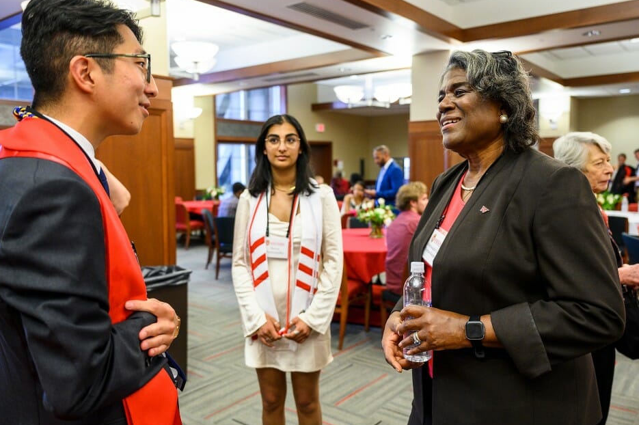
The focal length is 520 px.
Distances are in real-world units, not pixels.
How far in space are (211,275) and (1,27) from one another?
426 cm

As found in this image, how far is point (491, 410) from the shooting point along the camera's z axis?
1.25 meters

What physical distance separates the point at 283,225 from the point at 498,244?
123 cm

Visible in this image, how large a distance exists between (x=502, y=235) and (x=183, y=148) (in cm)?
1132

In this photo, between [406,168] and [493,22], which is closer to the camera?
[493,22]

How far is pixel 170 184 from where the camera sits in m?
4.23

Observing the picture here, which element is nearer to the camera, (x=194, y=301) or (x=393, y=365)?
(x=393, y=365)

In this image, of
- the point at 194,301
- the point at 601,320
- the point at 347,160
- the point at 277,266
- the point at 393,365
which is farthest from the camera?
the point at 347,160

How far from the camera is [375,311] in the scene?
5.05 m

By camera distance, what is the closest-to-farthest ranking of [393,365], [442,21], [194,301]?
[393,365] → [194,301] → [442,21]

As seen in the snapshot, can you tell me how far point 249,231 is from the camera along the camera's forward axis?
2.32 meters

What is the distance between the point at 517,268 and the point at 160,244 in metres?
3.49

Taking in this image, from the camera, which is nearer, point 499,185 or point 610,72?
point 499,185

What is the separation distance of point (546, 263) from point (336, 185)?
508 inches

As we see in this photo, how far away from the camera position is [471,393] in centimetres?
128

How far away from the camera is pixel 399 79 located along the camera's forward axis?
14.0 m

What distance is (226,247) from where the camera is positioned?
7.09 metres

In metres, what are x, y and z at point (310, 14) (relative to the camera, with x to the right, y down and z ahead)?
(-0.11, -2.45, 6.42)

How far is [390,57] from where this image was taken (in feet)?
30.0

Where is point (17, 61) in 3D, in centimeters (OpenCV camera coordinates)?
(-561, -281, 957)

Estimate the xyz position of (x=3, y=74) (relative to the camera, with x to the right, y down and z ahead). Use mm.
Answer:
(-5711, -2485, 9293)

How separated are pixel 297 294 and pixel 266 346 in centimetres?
26

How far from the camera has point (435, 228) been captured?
4.89ft
